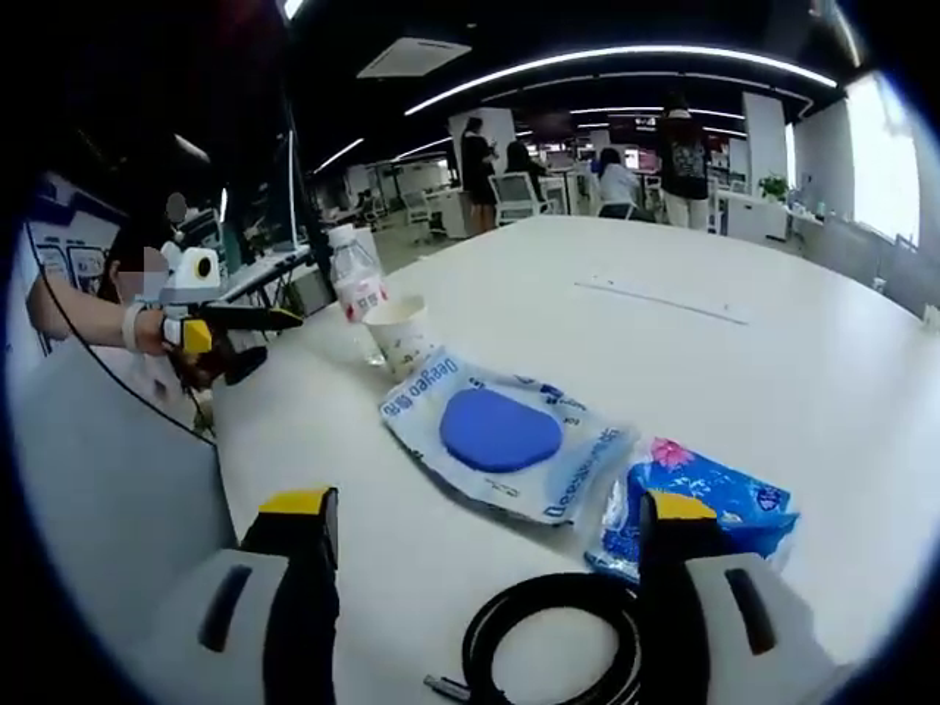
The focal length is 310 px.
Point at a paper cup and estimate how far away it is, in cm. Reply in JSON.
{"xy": [400, 326], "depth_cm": 29.2}
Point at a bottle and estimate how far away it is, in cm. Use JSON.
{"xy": [357, 282], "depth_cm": 32.5}
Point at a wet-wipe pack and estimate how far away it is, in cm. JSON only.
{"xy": [507, 439], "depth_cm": 23.6}
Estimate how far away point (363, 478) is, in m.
0.237
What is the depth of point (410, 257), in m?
3.731
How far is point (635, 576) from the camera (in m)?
0.131
